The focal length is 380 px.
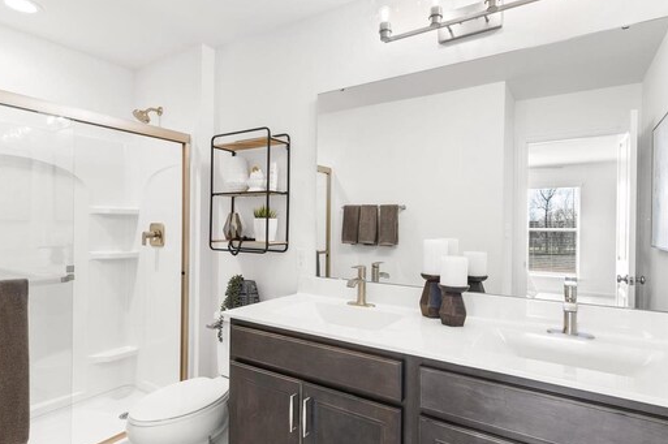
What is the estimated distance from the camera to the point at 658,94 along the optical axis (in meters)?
1.32

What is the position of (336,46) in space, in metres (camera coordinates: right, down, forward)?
(0.01, -0.92, 2.00)

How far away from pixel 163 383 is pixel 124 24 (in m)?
2.27

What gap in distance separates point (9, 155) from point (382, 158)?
168 cm

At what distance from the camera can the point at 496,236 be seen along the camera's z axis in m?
1.57

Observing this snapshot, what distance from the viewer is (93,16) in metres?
2.20

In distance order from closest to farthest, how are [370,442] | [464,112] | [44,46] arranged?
[370,442], [464,112], [44,46]

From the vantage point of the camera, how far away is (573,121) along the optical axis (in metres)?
1.45

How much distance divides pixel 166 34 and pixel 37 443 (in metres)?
2.32

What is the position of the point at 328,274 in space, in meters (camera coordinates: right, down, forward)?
(-0.03, 0.27, 2.00)

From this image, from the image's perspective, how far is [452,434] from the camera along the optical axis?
3.53 ft

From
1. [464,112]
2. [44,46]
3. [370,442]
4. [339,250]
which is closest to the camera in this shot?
[370,442]

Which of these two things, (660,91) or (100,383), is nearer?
(660,91)

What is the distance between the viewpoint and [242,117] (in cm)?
238

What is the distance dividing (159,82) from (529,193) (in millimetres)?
2563

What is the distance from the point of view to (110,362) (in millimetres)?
2648

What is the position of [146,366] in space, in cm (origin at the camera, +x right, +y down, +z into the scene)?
(-131, 101, 268)

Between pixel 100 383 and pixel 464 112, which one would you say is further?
pixel 100 383

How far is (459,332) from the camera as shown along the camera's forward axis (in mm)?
1351

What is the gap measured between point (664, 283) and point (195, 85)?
2630 mm

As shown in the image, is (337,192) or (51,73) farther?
(51,73)

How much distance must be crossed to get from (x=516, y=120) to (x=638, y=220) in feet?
1.87

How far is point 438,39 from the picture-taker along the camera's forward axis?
1692mm
